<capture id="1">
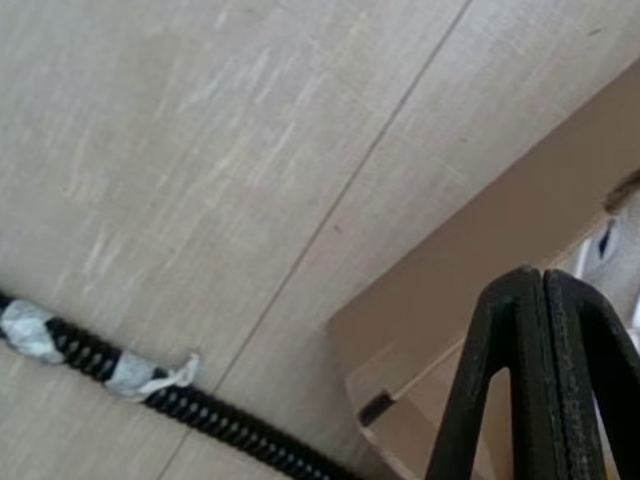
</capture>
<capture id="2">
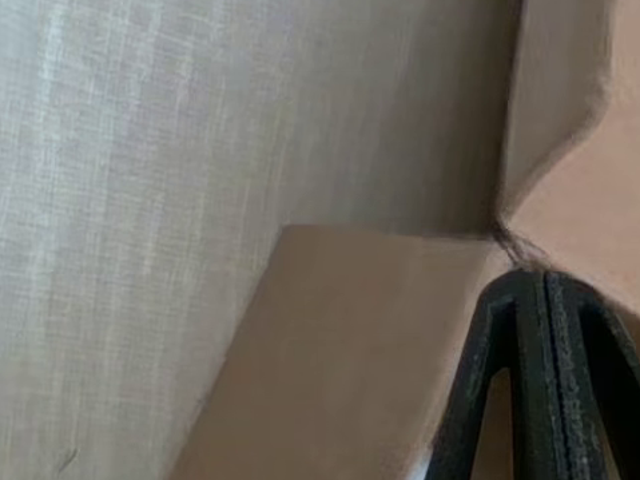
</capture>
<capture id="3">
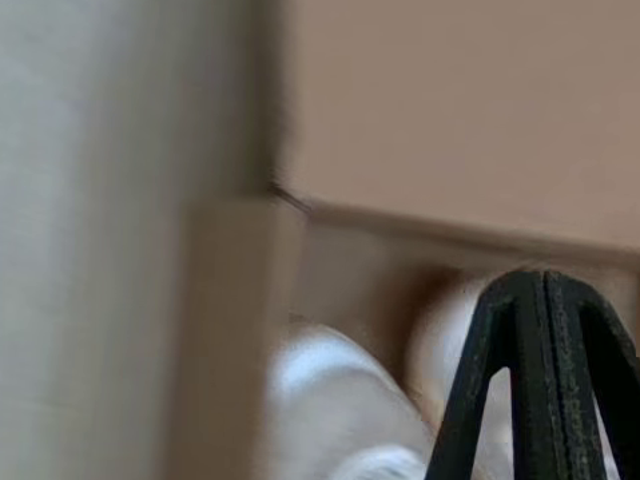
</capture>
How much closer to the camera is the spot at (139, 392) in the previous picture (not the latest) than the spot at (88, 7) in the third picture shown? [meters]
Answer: 0.118
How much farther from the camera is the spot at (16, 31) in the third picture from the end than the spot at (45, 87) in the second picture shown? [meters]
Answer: 0.193
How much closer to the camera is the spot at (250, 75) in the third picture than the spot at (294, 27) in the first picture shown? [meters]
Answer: 0.071
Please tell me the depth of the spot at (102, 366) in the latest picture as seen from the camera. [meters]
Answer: 0.372
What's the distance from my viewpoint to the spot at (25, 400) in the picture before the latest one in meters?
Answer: 0.239
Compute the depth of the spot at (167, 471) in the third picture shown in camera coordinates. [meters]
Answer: 0.371
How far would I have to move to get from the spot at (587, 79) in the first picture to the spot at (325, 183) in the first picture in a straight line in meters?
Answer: 0.151
